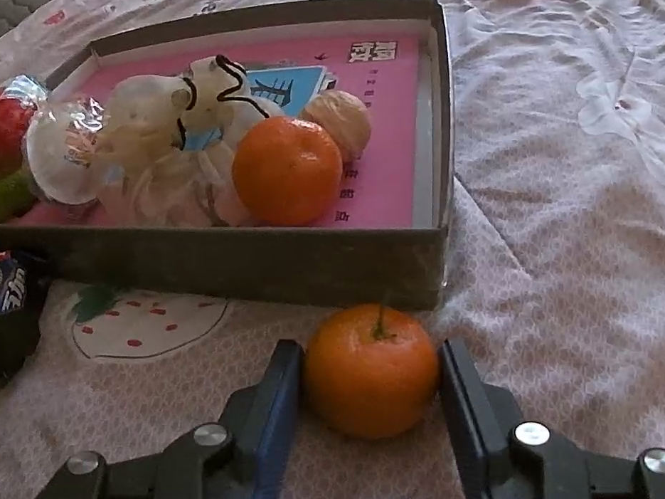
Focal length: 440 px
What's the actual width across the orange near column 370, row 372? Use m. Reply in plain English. The real width of the orange near column 370, row 372 is roughly 0.035 meters.
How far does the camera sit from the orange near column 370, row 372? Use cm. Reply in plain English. The distance from the camera to the orange near column 370, row 372 is 10.6 centimeters.
